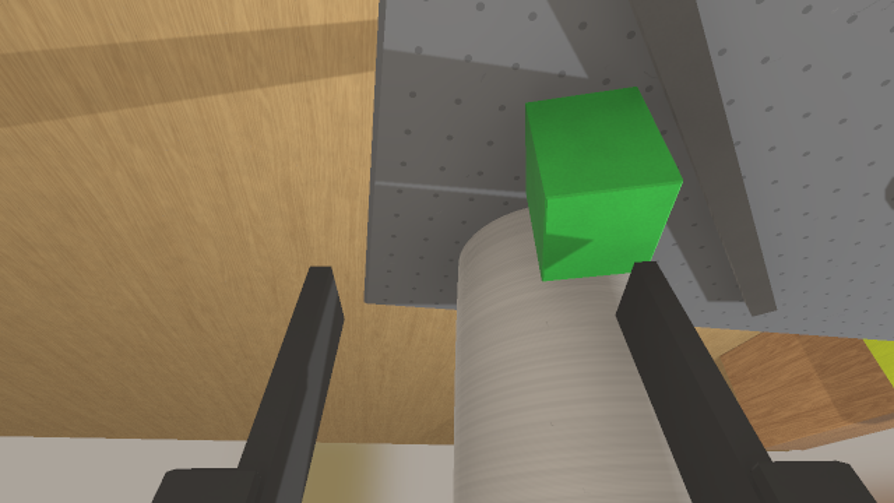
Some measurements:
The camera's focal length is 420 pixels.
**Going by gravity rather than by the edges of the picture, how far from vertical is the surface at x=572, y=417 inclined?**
2°

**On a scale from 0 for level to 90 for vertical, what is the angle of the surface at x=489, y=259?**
86°

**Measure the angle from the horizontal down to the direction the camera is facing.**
36°

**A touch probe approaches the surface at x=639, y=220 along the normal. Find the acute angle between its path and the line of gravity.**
0°

